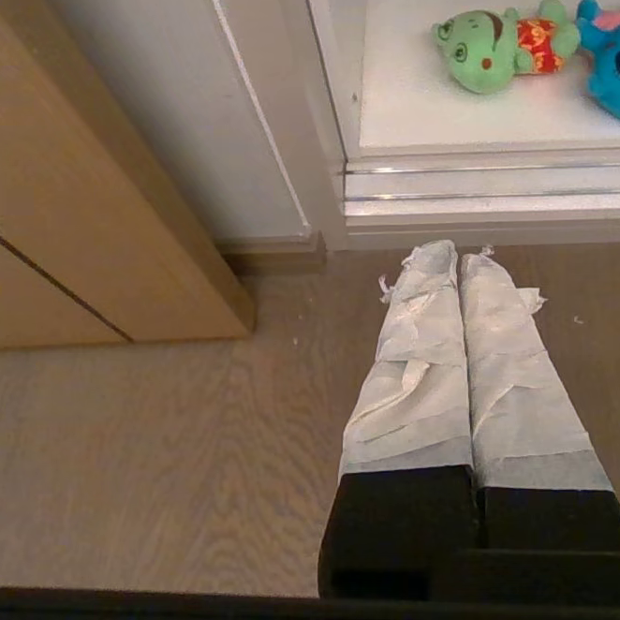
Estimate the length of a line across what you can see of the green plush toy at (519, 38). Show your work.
Physical span ~ 17.8 cm
Opposite edges: (448, 62), (573, 21)
Span in the image = sqrt((573 - 448)**2 + (62 - 21)**2) = 132 px
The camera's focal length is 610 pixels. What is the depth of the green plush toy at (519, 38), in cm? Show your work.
Distance = focal length * physical span / span in the image = 610 * 17.8 / 132 = 82.3 cm
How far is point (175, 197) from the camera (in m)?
0.560
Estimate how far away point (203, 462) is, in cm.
74.3
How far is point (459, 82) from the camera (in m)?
0.860
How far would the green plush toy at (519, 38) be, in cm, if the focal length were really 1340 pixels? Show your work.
Distance = focal length * physical span / span in the image = 1340 * 17.8 / 132 = 180.7 cm
